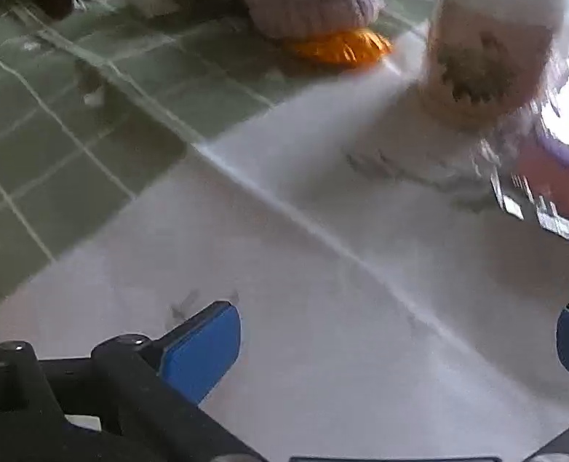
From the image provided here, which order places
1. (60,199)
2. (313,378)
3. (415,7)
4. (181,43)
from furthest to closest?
(415,7), (181,43), (60,199), (313,378)

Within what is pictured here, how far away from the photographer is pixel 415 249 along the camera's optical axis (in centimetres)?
23.6

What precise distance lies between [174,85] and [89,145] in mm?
64

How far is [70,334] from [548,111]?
0.778 feet

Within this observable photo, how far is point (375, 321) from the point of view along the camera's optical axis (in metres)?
0.21

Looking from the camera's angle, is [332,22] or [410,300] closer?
[410,300]

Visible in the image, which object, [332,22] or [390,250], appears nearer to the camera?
[390,250]

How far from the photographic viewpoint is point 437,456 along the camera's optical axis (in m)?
0.18

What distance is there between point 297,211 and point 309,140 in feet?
0.16

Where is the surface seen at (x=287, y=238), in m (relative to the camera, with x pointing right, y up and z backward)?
(0.001, -0.003, -0.238)

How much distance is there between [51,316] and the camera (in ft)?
0.69

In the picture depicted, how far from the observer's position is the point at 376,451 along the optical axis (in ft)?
0.59

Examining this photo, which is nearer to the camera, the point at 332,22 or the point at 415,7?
the point at 332,22

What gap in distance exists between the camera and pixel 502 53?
0.25 m

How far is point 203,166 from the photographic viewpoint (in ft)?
0.86

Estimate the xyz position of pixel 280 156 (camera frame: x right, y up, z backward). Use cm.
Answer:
(-0.2, 3.7, -27.0)

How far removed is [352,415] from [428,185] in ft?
0.41

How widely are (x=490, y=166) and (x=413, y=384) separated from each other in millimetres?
132

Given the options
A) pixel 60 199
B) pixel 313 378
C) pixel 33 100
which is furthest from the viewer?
pixel 33 100

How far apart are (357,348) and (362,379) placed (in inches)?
0.53

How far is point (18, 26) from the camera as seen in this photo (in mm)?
352

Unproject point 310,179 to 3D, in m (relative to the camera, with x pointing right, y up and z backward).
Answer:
(0.012, 0.025, -0.261)

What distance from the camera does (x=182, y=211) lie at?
246mm
